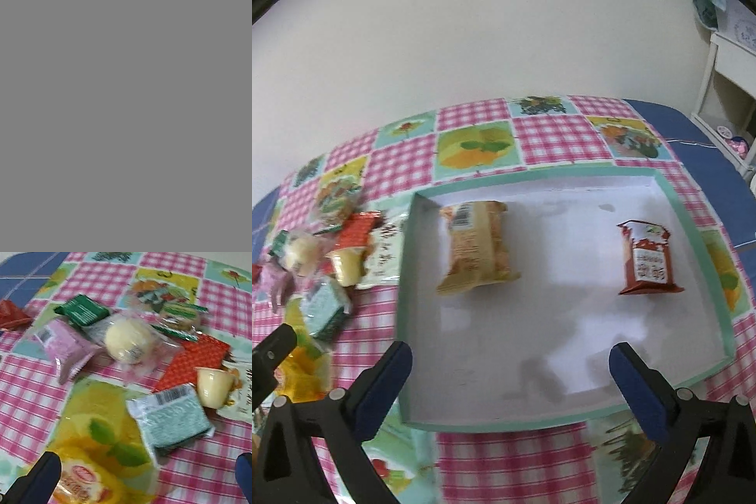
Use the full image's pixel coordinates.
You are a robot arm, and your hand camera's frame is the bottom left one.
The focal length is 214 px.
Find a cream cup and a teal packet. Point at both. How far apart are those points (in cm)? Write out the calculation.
Cream cup: pixel (212, 386), depth ≈ 20.9 cm
Teal packet: pixel (169, 421), depth ≈ 19.5 cm
Offset across the image ≈ 5.6 cm
Depth offset = 20.9 - 19.5 = 1.4 cm
Distance = √(offset across the image² + depth offset²) = √(5.6² + 1.4²) = 5.8 cm
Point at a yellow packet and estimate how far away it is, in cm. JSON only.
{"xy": [87, 488], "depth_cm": 15.1}
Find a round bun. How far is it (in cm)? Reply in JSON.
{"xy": [128, 341], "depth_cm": 22.3}
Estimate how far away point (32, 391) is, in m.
0.24
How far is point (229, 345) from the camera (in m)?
0.27
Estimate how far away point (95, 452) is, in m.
0.21
